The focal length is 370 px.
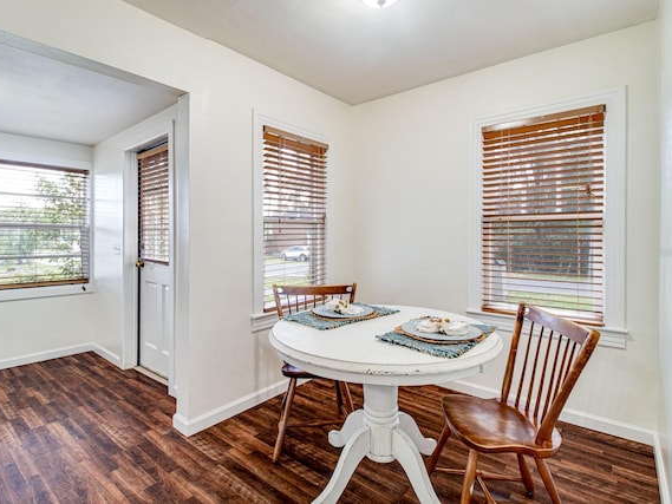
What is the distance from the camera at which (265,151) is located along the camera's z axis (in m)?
2.74

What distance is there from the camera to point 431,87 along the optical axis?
300 cm

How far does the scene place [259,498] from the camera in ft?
5.65

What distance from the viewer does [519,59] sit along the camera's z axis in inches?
102

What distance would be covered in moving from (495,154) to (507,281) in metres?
0.93

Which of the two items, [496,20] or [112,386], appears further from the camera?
[112,386]

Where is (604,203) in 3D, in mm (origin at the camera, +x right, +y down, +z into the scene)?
(1634, -295, 2307)

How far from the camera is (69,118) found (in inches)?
123

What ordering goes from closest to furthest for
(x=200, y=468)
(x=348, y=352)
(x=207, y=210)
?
(x=348, y=352) → (x=200, y=468) → (x=207, y=210)

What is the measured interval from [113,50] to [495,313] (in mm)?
2865

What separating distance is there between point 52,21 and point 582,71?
2.95 metres

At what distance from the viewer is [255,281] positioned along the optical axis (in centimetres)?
265

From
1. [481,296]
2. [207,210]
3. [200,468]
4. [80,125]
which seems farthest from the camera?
[80,125]

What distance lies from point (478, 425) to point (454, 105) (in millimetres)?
2312

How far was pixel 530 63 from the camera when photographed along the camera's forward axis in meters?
2.56

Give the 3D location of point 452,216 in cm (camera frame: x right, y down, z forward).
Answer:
(90, -27, 289)

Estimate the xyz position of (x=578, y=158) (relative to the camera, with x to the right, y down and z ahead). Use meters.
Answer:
(1.53, -0.59, 2.39)

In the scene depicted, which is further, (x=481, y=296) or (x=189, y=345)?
(x=481, y=296)

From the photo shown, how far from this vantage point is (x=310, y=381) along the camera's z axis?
3197mm

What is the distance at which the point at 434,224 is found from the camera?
2989 mm

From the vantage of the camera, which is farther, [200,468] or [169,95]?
[169,95]

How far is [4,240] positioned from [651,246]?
5208mm

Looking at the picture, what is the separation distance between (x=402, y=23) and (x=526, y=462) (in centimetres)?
251
